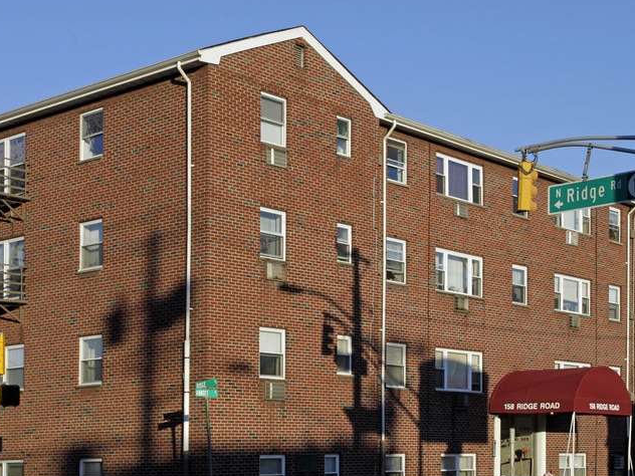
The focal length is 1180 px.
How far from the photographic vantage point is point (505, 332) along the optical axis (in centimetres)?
3682

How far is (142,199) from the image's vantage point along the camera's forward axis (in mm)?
29365

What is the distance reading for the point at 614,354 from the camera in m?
41.9

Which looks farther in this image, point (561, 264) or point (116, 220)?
point (561, 264)

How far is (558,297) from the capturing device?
130 ft

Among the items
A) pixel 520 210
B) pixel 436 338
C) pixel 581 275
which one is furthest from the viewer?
pixel 581 275

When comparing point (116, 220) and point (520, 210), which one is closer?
point (520, 210)

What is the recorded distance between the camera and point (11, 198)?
32.3 meters

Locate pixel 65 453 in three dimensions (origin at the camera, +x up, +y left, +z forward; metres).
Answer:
(-5.58, 6.52, 30.22)

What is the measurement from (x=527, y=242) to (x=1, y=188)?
1668 cm

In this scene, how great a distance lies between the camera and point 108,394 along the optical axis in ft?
96.3

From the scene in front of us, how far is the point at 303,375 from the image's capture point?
29.6 metres

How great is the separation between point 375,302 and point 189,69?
8225 mm

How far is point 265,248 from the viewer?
96.0ft

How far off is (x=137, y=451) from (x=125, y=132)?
8.08 meters

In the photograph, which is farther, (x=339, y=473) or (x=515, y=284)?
(x=515, y=284)

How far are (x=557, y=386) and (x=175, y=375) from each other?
1203 cm

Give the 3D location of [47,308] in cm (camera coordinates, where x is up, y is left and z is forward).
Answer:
(-190, 725, 3153)

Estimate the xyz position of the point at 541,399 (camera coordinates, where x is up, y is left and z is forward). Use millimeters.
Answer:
(-4650, -6449, 33817)

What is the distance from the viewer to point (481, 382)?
117ft

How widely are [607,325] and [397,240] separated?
12.0m

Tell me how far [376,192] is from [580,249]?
1134 centimetres

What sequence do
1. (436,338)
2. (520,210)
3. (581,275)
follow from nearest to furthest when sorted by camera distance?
(520,210) → (436,338) → (581,275)
